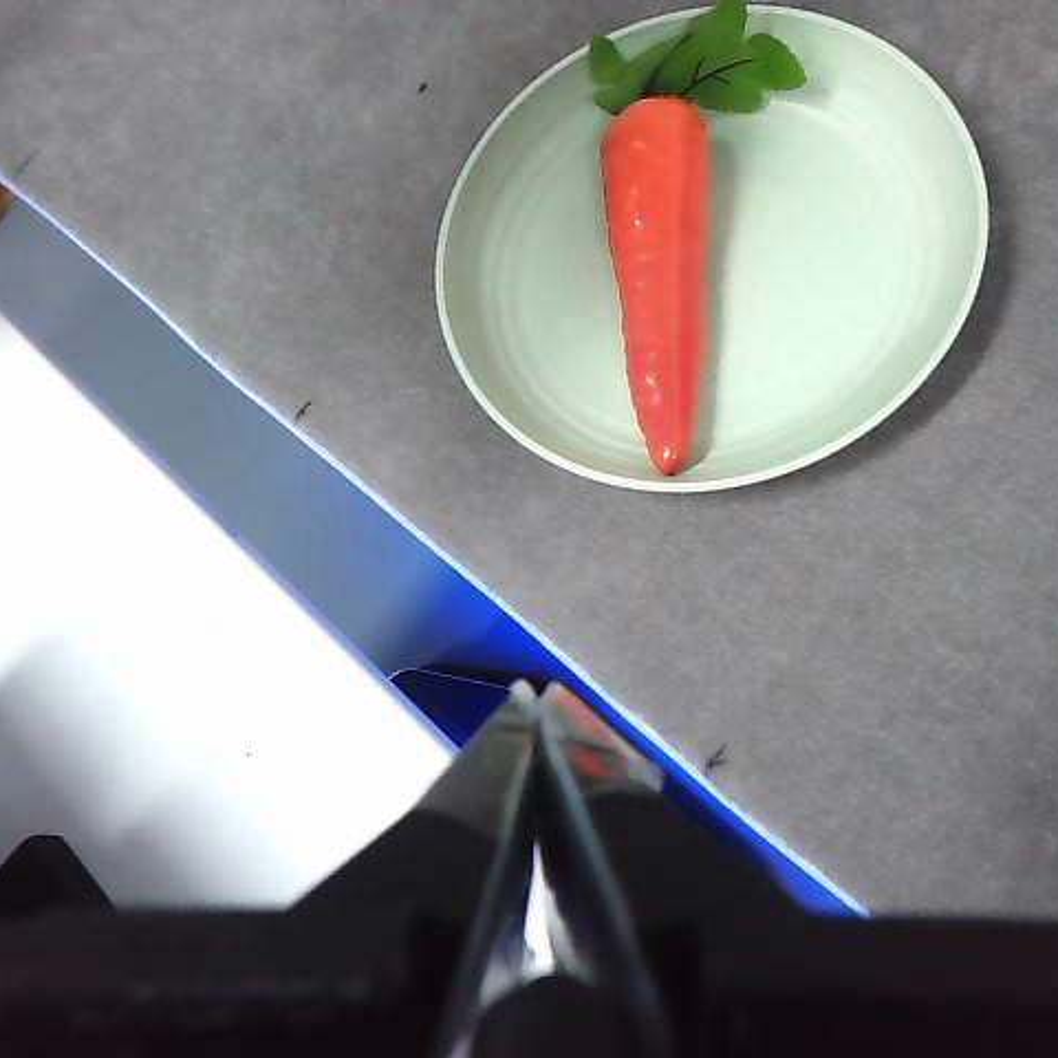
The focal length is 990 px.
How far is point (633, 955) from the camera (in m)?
0.076
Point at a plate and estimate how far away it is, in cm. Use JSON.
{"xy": [832, 245], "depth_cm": 37.4}
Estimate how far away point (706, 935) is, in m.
0.060
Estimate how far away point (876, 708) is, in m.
0.328
